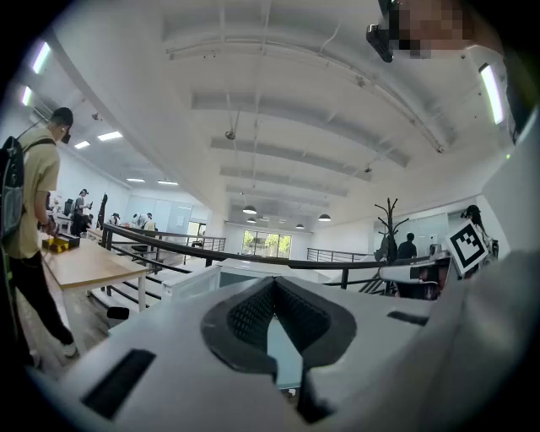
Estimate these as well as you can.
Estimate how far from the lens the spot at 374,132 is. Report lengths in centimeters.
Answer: 222.9cm
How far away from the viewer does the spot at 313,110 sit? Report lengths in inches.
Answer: 82.8in
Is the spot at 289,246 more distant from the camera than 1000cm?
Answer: No
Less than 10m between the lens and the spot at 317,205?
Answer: Yes
